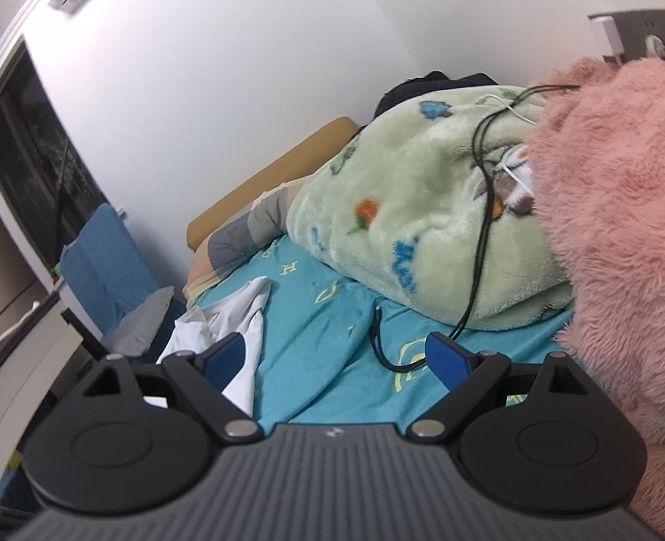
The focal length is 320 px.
Which one is closer up, the white wall seen at (223, 80) or the turquoise bedsheet seen at (322, 338)? Tell me briefly.
Going with the turquoise bedsheet.
Estimate how far the white wall seen at (223, 80) lies from the turquoise bedsheet seen at (322, 338) in the physical scene. (Unit: millimetres) Answer in a sentence.
It's about 1160mm.
Length of the straight line joining the point at (433, 258) and the point at (313, 58)? (Unit: millimetres) Tell me briefly.
1142mm or so.
quick check: the point at (387, 129) or the point at (433, 258) closer to cam? Answer in a sentence.
I'd say the point at (433, 258).
